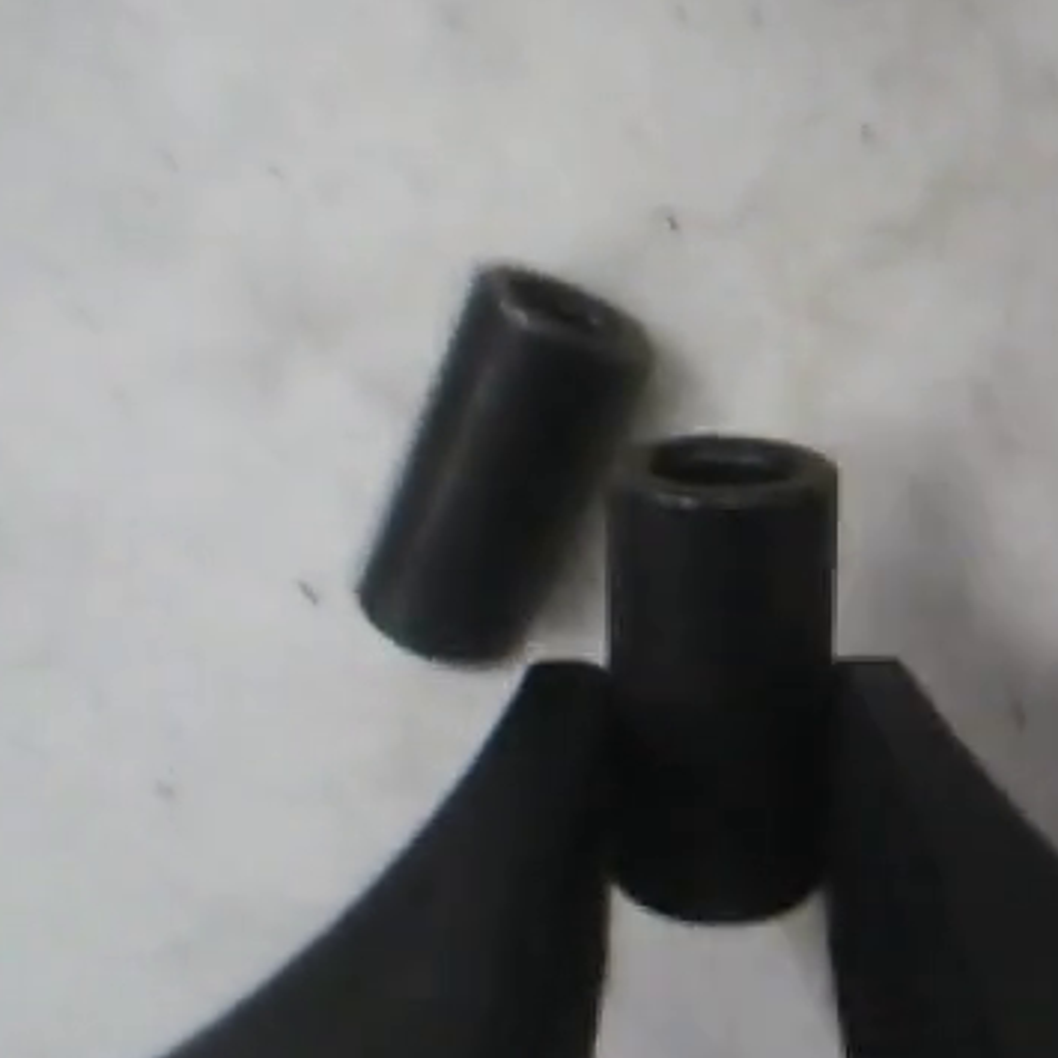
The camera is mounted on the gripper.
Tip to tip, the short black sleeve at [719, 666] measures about 37 millimetres.
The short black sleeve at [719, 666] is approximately 17 millimetres in width.
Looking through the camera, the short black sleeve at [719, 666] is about 107 millimetres away.
